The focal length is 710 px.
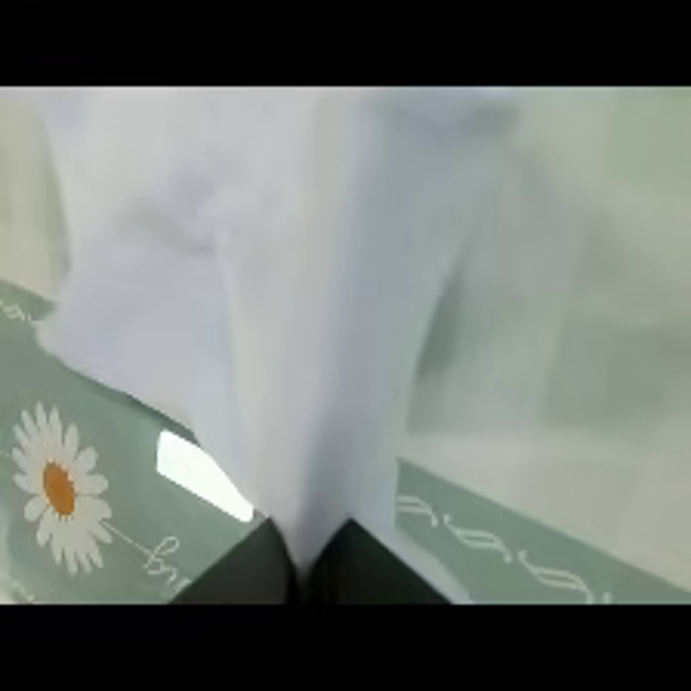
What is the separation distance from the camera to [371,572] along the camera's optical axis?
0.14 meters

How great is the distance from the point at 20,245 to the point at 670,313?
1.258 feet

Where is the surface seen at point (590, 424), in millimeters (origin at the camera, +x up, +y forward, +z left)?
(-14, 243, -100)

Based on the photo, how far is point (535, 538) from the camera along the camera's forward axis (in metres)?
0.27

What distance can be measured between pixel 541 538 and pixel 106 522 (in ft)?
1.02

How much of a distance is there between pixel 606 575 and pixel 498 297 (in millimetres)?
108

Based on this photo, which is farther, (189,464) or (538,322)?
(189,464)

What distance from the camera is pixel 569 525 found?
0.26 m

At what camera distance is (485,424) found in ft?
0.88

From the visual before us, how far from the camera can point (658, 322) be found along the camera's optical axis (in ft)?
0.71

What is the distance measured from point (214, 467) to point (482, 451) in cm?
16.2

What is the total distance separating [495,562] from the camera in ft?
0.93

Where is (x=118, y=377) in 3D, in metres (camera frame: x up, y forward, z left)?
(0.004, 0.418, 0.107)

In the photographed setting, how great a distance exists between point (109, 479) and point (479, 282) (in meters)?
0.30

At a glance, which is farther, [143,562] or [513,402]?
[143,562]

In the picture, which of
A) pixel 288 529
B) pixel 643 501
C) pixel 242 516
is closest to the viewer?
pixel 288 529

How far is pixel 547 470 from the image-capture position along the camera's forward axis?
0.846 ft

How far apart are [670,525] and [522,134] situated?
13.9 cm

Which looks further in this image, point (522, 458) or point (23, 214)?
point (23, 214)

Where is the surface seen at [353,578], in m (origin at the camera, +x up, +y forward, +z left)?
(-0.040, 0.144, -0.011)

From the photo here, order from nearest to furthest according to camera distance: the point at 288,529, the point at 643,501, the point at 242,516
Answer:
1. the point at 288,529
2. the point at 643,501
3. the point at 242,516

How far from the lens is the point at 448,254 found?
256 mm

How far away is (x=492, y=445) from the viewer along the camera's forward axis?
0.27m
